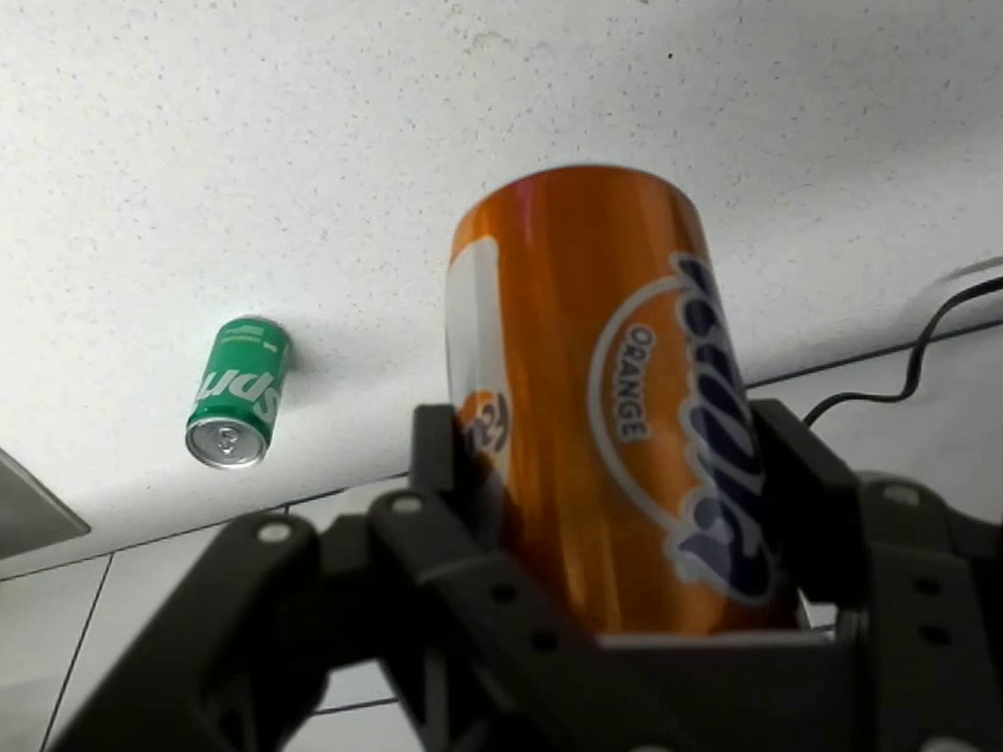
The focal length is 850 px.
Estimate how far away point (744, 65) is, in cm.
47.4
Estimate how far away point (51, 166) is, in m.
0.532
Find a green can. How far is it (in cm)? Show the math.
Position in the image: (240, 385)
Edge pixels: (220, 469), (258, 317)
Apparent size = sqrt((258 - 220)^2 + (469 - 317)^2) = 157 px
Physical size: about 11.1 cm
Distance from the camera = focal length * physical size / apparent size = 850 * 11.1 / 157 = 60.1 cm
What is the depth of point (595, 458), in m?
0.130
